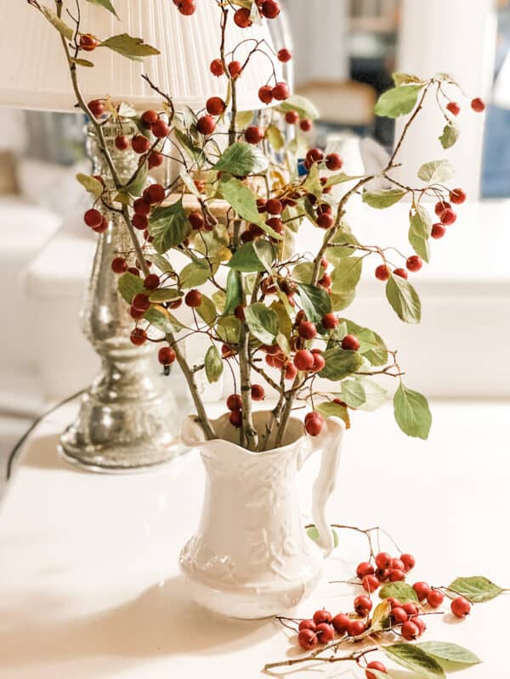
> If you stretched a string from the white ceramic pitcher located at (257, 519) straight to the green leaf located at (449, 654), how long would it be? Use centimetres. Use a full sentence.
The white ceramic pitcher located at (257, 519) and the green leaf located at (449, 654) sit about 20 cm from each other.
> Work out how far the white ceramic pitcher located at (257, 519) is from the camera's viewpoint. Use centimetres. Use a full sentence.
The camera sees the white ceramic pitcher located at (257, 519) at a depth of 130 cm.
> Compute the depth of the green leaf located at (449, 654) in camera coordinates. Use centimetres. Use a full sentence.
Relative to the camera, the green leaf located at (449, 654) sits at a depth of 124 cm.
